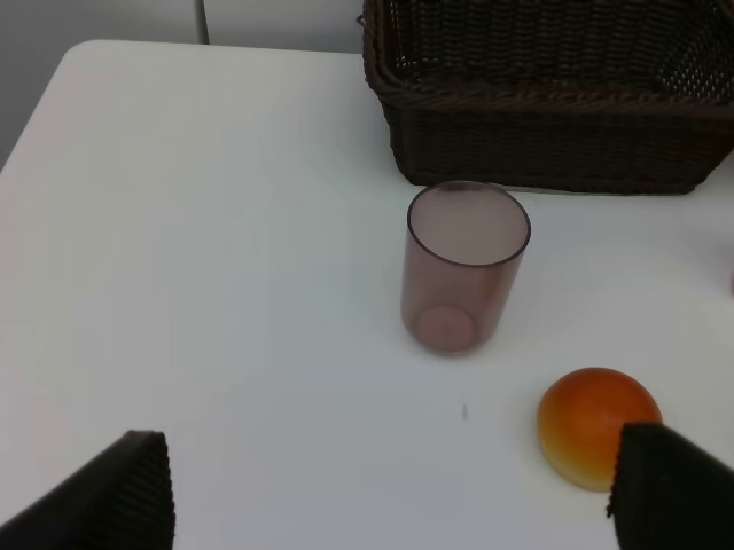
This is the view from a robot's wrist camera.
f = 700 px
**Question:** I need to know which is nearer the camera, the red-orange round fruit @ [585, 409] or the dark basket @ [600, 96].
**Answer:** The red-orange round fruit

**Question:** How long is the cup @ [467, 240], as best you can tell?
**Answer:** 10.9 centimeters

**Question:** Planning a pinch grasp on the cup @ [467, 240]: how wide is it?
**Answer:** 6.4 centimeters

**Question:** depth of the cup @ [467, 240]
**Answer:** 44.0 centimeters

